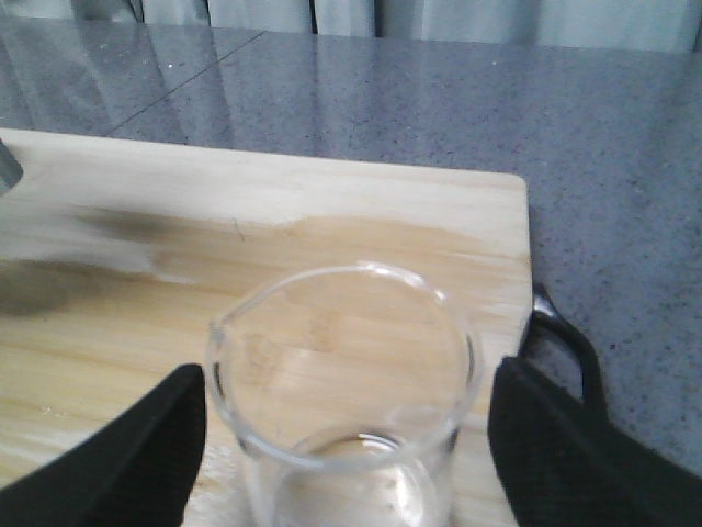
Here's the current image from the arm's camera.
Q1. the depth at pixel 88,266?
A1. 214 mm

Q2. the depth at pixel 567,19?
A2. 512 mm

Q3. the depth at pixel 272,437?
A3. 150 mm

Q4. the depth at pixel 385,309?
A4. 191 mm

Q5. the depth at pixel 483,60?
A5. 483 mm

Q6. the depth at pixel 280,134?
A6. 362 mm

